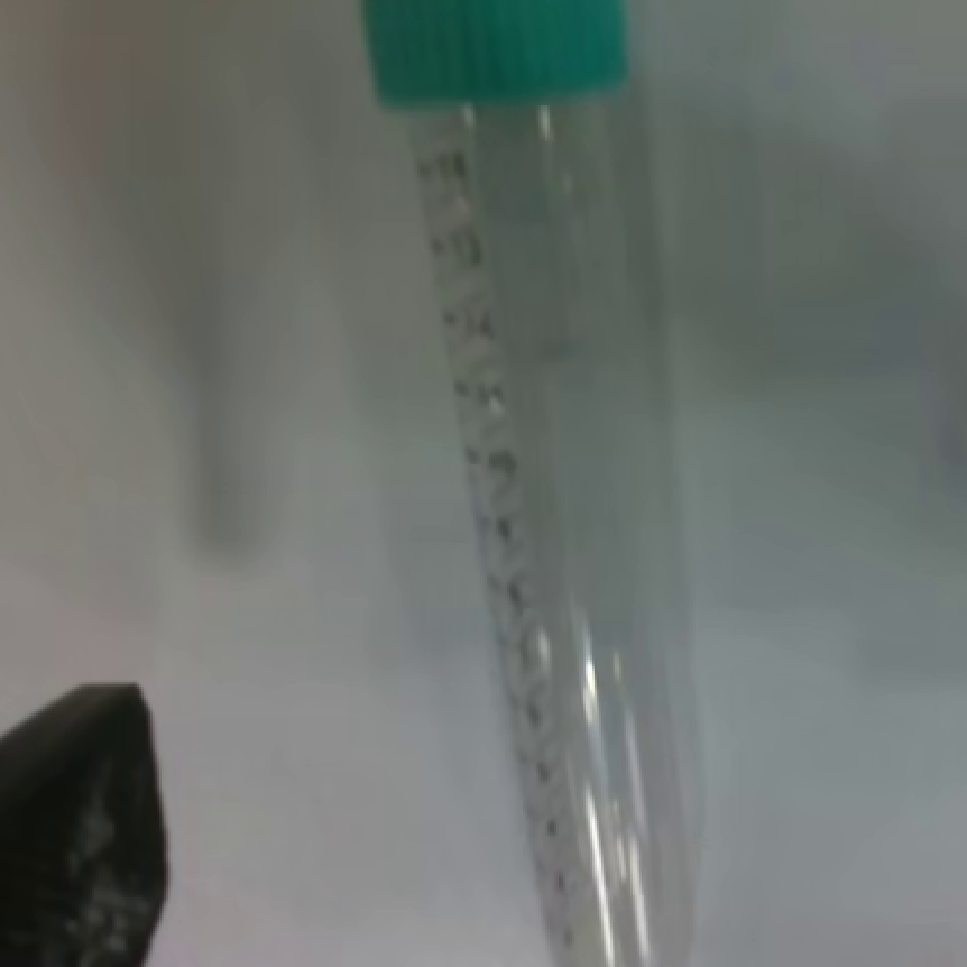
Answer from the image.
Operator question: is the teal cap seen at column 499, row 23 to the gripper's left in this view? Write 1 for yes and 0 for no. 1
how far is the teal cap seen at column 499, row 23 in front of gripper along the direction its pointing About 0.8 in along the axis.
